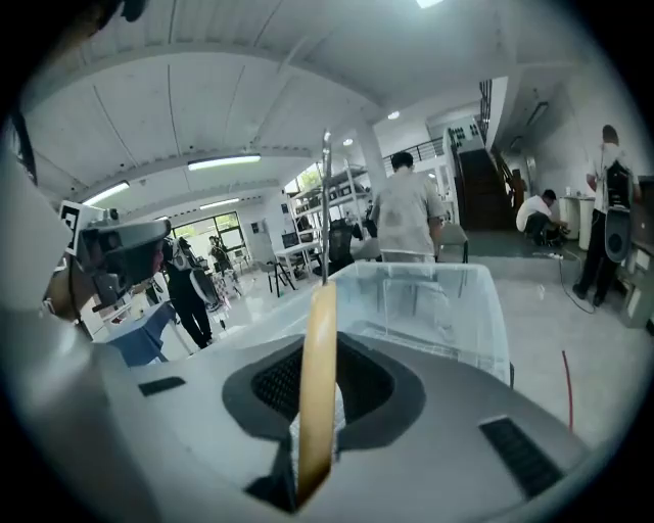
Q: Is the gap between the camera and point (217, 324) smaller than 600 centimetres?
A: yes
Q: Say the depth of point (357, 201). Round it. Don't use digits.
A: two hundred eighteen centimetres
Q: Depth comparison between point (466, 239) and point (388, 246): which is farther?
A: point (466, 239)
Q: From the camera, how far is point (281, 174)? Round it. Don't use digits.
A: four hundred nineteen centimetres
